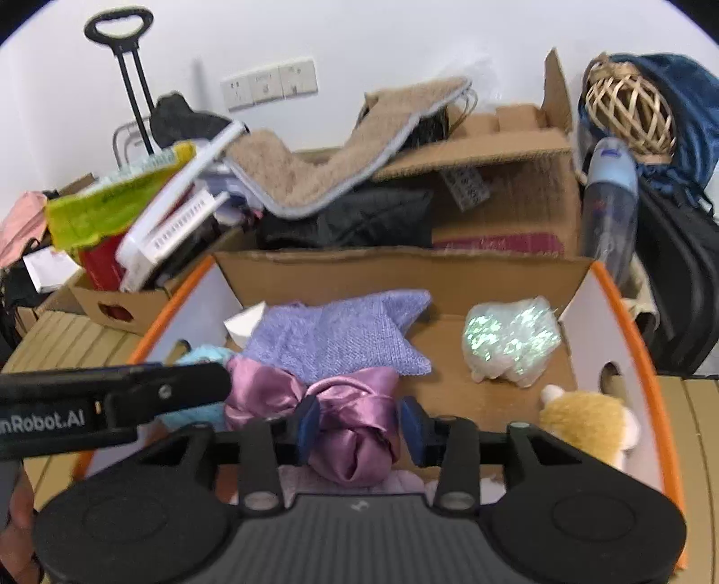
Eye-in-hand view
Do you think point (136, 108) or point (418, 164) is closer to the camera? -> Point (418, 164)
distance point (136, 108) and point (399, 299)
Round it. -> About 27 inches
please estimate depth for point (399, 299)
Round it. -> About 9 inches
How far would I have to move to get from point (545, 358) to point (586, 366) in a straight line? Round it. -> About 2 inches
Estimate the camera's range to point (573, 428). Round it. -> About 5 inches
